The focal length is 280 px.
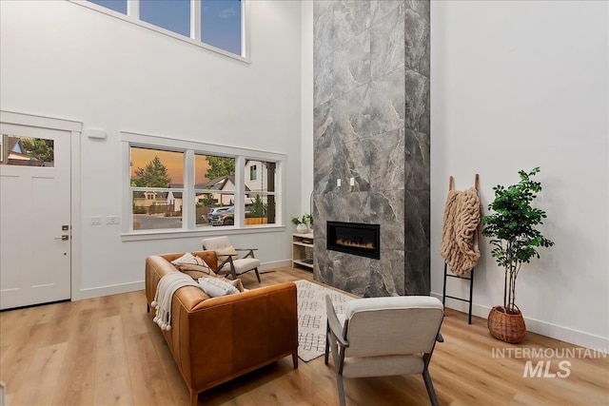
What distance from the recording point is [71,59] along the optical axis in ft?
13.4

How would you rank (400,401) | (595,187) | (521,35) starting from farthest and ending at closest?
(521,35) > (595,187) > (400,401)

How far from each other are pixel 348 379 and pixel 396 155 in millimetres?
2770

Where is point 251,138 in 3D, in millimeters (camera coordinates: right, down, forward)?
(-1106, -1356, 5820)

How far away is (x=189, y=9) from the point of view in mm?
5242

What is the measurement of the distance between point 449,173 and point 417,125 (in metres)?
0.79

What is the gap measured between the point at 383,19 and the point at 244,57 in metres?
2.94

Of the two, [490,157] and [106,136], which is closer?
[490,157]

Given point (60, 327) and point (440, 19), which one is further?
point (440, 19)

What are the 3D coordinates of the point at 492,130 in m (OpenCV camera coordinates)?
(2.29, -0.88, 3.39)

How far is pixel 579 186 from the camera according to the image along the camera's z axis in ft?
9.05

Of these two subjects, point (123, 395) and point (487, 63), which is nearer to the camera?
point (123, 395)

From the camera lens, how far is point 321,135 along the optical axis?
5113 mm

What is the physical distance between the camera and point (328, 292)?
4.45m

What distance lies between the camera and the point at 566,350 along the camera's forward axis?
2.69m

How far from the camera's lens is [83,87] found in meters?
4.16

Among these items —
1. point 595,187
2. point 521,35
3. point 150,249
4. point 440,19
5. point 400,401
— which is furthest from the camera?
point 150,249

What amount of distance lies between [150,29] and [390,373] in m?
5.92

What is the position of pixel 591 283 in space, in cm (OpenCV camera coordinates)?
(279, 79, 271)

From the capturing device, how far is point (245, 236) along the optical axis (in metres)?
5.75

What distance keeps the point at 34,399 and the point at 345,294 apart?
11.6ft

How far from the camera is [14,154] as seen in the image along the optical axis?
3.71m

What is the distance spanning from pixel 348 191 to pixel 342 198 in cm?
19
